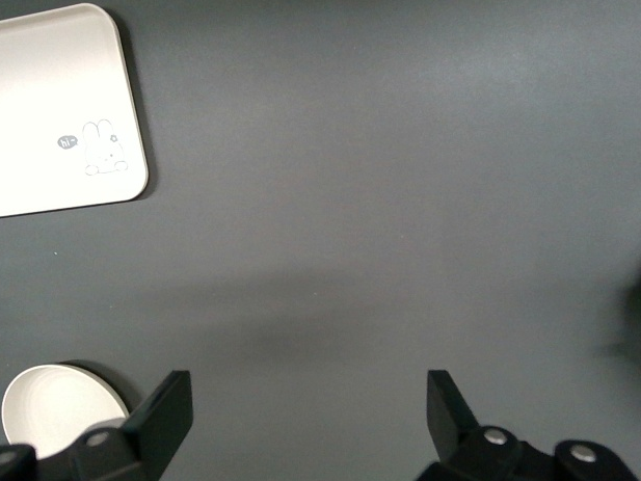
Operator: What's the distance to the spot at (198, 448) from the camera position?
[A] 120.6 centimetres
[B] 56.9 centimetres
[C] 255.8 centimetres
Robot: [B] 56.9 centimetres
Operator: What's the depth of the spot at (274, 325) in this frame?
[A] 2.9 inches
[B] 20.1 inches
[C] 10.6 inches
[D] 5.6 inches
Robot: [B] 20.1 inches
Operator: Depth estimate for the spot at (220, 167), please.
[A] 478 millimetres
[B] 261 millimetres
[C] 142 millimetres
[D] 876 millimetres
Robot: [A] 478 millimetres
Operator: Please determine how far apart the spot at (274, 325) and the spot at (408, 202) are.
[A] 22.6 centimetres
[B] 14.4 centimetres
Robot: [A] 22.6 centimetres
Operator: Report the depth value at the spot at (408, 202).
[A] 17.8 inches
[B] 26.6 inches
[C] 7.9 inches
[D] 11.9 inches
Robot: [A] 17.8 inches
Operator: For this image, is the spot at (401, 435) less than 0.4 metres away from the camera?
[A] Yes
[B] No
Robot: [B] No
